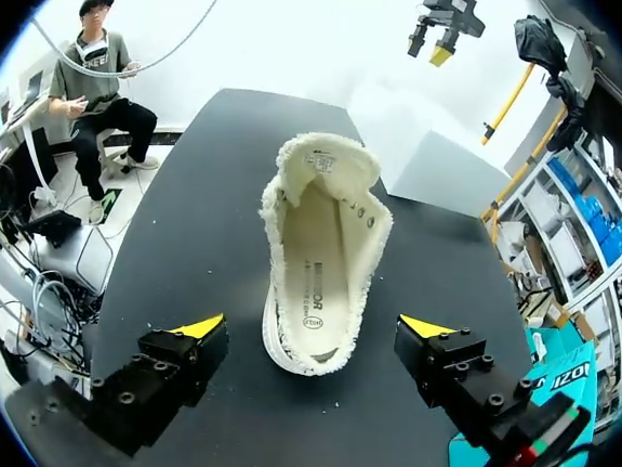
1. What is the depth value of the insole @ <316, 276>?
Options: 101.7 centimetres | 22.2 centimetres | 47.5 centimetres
22.2 centimetres
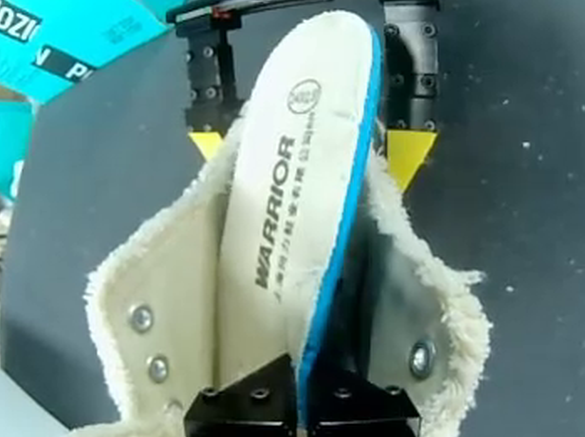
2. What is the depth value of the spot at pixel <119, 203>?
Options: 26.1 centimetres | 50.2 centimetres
26.1 centimetres
